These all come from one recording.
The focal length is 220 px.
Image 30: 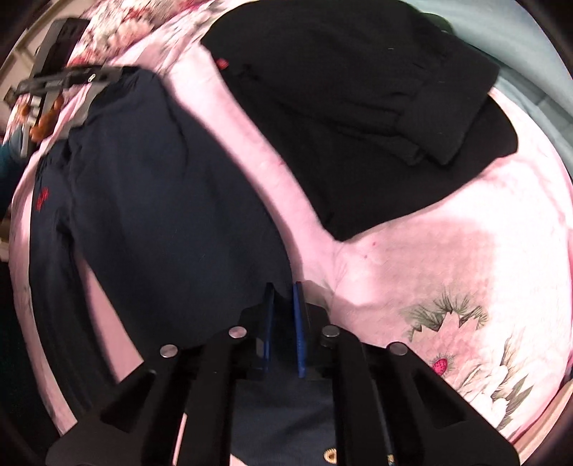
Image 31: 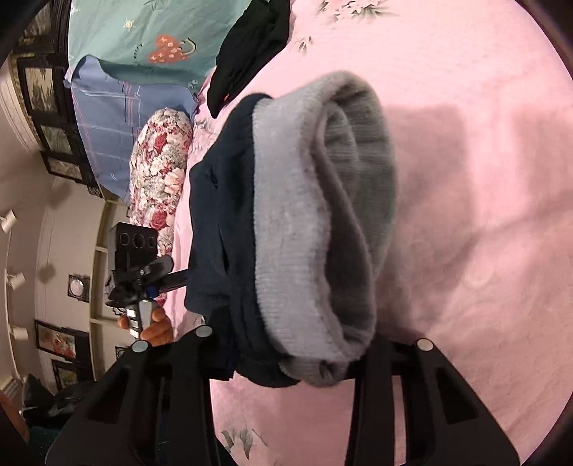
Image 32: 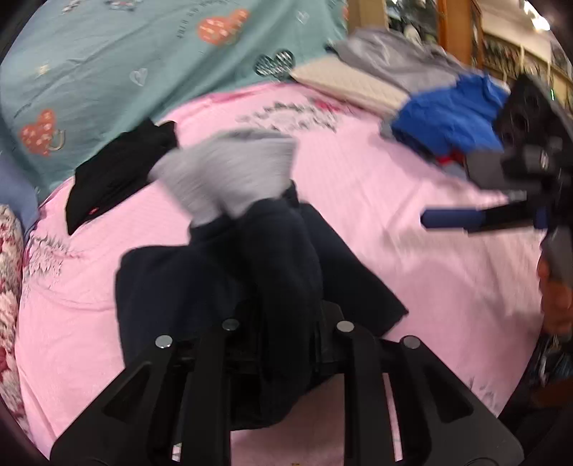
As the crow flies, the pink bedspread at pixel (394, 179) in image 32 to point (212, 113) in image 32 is 44.1 cm.
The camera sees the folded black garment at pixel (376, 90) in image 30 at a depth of 9.3 cm.
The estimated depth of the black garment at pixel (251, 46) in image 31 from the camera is 27.5 cm.
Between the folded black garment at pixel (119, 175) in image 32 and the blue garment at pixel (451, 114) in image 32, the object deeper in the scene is the folded black garment.
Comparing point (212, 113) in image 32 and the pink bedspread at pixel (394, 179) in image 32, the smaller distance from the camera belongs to the pink bedspread at pixel (394, 179) in image 32.
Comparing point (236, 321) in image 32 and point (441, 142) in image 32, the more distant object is point (441, 142) in image 32.
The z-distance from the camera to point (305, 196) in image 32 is 26.8 cm.
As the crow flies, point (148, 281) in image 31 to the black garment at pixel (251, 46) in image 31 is 39.1 cm.
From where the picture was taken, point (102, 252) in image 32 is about 24.6 cm away.
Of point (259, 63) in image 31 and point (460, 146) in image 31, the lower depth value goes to point (460, 146) in image 31.
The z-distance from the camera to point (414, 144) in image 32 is 32.5 cm.
